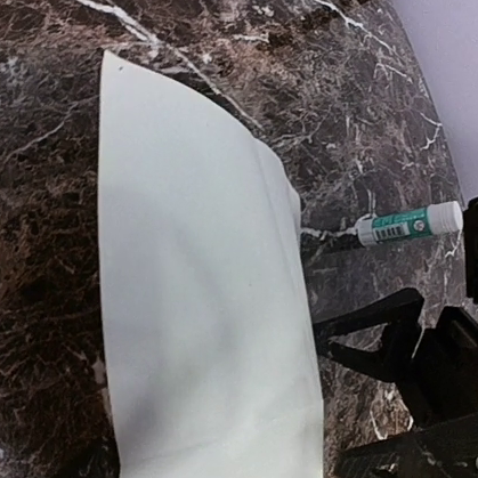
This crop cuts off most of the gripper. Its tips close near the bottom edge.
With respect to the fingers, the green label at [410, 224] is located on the right.
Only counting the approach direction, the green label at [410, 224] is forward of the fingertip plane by 8.5 in.
